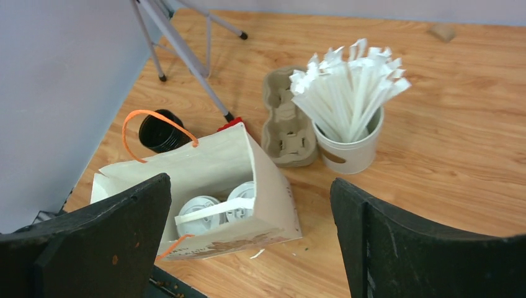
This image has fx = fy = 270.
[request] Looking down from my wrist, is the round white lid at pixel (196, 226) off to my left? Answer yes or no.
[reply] yes
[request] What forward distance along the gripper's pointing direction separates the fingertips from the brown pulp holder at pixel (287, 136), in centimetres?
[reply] Still 28.8 centimetres.
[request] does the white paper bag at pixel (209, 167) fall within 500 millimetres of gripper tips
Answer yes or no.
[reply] yes
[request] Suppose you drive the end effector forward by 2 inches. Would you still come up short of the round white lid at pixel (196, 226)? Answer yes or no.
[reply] yes
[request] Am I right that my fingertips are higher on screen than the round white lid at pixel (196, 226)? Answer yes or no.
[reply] Yes.
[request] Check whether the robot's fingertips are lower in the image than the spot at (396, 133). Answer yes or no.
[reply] Yes.
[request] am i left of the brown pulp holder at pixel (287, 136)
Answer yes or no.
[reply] yes
